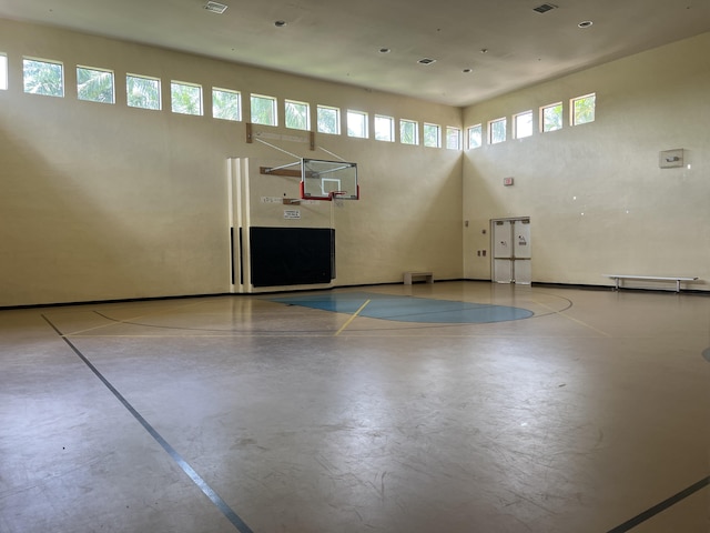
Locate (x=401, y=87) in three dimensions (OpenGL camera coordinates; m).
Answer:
(1.40, 5.47, -15.08)

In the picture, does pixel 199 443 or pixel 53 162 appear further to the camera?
pixel 53 162

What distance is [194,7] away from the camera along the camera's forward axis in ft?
31.7

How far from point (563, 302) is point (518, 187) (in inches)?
248

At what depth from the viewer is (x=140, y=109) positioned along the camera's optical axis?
11945mm

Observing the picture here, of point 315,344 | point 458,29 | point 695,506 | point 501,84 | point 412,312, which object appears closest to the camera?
point 695,506

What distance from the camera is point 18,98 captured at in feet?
34.5

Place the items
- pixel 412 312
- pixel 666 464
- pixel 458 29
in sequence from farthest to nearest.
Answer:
1. pixel 458 29
2. pixel 412 312
3. pixel 666 464

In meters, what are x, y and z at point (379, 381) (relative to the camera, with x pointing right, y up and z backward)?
(0.21, -0.99, -4.25)

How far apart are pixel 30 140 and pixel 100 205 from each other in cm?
189

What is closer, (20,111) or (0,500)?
(0,500)

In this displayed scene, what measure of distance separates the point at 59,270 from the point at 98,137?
316 cm

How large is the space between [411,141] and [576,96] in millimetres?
5143

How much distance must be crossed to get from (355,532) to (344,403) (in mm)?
1673

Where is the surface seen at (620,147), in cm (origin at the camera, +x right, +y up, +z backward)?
(693, 311, -1289)

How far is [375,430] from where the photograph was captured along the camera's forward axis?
3096 mm

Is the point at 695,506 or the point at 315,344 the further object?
the point at 315,344

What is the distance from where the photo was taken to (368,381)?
4.25 meters

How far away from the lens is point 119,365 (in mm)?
5043

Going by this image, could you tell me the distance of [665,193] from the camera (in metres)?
12.0

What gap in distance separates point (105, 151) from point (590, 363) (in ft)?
36.5

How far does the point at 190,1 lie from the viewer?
30.9 feet

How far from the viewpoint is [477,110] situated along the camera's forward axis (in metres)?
16.9
